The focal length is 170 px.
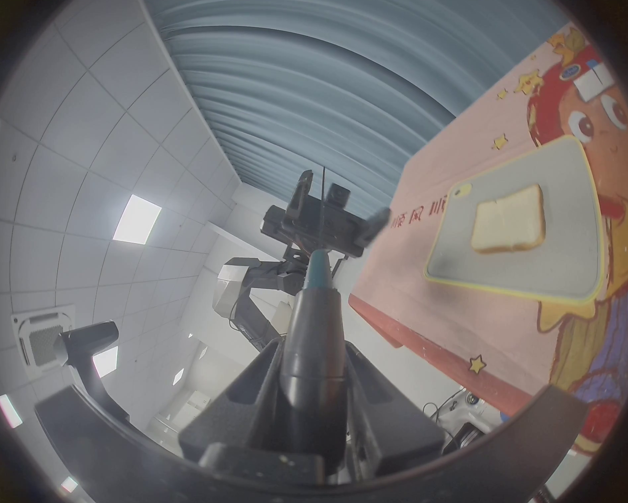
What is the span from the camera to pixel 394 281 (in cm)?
34.3

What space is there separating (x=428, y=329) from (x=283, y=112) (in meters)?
1.629

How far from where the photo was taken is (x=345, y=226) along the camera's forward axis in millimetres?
214

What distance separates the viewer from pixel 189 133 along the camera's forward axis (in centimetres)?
152.4

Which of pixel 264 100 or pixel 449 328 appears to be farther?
pixel 264 100

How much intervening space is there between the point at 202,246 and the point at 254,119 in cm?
255.3

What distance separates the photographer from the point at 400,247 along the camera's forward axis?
15.10 inches

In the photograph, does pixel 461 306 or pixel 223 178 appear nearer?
pixel 461 306

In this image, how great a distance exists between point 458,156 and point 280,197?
3.090 m

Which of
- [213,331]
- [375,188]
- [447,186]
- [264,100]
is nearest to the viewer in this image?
[447,186]

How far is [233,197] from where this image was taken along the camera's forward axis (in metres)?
3.161

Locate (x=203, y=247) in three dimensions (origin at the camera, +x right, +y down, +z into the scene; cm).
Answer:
(-216.6, -7.1, 303.6)

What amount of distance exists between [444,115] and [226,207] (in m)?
3.515

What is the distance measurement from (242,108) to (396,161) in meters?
1.451

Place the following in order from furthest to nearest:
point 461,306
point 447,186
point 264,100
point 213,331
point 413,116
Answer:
point 213,331
point 264,100
point 413,116
point 447,186
point 461,306

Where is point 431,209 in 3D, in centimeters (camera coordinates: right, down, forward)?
(25.3, -9.0, 32.5)

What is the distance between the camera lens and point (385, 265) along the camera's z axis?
40.9 cm

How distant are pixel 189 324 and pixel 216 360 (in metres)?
1.215

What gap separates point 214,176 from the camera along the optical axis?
2.399m

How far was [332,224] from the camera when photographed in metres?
0.213

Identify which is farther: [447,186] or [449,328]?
[447,186]

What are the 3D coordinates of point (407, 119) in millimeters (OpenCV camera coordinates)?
(548, -777, 784)

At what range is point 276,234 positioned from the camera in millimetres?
290
